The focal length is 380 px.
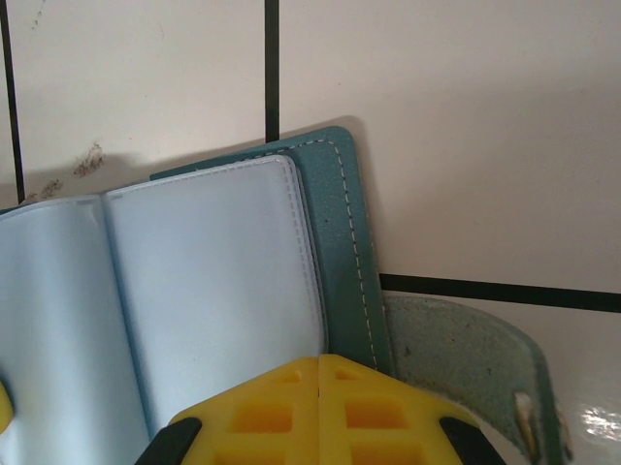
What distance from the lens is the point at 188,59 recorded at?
10.4cm

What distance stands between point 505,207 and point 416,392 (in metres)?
0.042

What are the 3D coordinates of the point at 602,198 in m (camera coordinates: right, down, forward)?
(0.057, -0.008, 0.074)

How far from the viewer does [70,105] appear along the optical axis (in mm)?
121

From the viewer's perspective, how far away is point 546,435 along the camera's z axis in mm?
81

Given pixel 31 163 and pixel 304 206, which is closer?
pixel 304 206

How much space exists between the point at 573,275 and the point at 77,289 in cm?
12.0

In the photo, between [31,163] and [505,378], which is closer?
[505,378]

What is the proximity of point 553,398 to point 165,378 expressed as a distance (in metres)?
0.099

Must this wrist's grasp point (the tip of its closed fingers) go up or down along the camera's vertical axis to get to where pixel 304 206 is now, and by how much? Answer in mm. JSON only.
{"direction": "up", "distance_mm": 41}

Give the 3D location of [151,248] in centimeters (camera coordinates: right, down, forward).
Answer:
(-4.4, 0.3, 10.6)

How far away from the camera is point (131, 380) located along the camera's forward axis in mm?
112

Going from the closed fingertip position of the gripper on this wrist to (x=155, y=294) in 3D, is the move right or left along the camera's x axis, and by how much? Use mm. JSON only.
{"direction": "left", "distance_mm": 46}

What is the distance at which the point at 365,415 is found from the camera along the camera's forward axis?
7.0 centimetres

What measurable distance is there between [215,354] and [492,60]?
0.096 meters

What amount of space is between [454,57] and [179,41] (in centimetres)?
7.2

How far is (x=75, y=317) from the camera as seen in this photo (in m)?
0.103

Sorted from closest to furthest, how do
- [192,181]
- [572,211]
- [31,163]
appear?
[572,211] < [192,181] < [31,163]

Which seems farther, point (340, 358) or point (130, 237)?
point (130, 237)

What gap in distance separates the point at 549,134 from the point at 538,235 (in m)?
0.021

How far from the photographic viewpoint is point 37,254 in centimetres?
10.1

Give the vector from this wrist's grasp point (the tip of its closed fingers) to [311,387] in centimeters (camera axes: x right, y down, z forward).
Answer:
(-0.2, -0.5, -2.0)

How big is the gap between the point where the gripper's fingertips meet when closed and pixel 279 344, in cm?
1.2

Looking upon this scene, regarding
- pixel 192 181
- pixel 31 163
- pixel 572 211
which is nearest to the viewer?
pixel 572 211

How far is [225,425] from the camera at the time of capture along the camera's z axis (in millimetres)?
63

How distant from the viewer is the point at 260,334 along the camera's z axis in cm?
9.7

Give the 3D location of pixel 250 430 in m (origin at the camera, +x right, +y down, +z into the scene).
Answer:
(-0.011, 0.036, 0.070)
